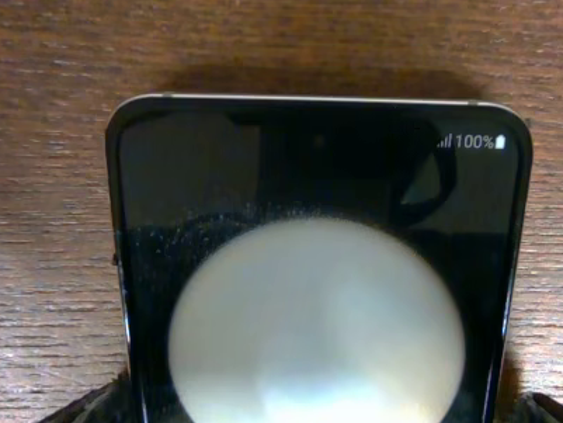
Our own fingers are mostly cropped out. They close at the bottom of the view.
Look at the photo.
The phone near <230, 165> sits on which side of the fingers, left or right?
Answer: Left
